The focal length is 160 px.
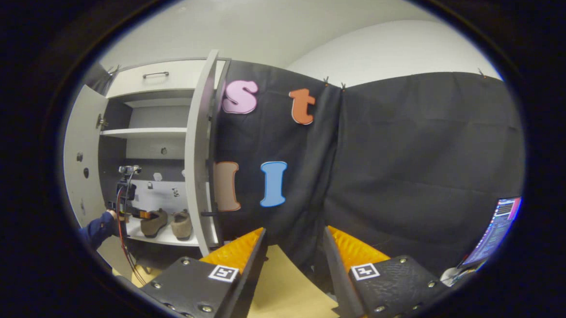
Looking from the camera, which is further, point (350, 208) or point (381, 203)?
point (350, 208)

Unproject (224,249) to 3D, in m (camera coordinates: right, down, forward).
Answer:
(-0.046, 0.077, 0.094)

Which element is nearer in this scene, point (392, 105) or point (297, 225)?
point (392, 105)

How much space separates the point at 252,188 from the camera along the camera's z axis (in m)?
0.82

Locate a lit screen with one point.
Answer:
(495, 229)

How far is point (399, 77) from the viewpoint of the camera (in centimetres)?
59.3

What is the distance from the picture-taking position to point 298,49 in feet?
5.80

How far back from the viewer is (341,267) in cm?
6.8

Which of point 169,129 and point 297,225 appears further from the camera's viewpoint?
point 297,225

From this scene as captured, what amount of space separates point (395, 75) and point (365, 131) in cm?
59.2

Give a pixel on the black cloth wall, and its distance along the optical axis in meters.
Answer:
(420, 171), 0.477 meters

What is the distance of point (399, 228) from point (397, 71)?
3.701ft

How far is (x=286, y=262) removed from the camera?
2.290ft

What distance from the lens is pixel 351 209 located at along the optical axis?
75.9 centimetres

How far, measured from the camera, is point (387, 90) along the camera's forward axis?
26.18 inches

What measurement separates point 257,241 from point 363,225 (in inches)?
30.71

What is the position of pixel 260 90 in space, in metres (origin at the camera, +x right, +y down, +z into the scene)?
(-0.135, -0.442, 0.808)

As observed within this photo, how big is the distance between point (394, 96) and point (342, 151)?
0.49 meters

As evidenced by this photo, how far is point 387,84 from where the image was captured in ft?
2.19
